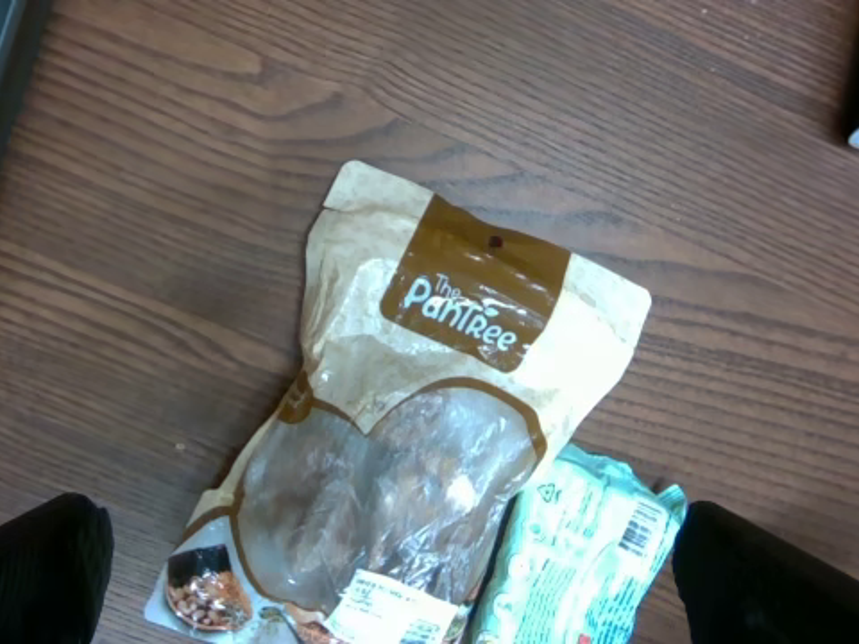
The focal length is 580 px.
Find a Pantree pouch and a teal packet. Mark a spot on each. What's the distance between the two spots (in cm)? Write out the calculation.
Pantree pouch: pixel (467, 330), depth ≈ 25.1 cm
Teal packet: pixel (591, 528), depth ≈ 27.0 cm
Difference across the image ≈ 11.1 cm
Depth difference = 27.0 − 25.1 = 1.9 cm
Total distance = √(difference across the image² + depth difference²) = √(11.1² + 1.9²) = 11.3 cm
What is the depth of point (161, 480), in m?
0.275
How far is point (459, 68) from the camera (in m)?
0.275
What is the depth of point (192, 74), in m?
0.266
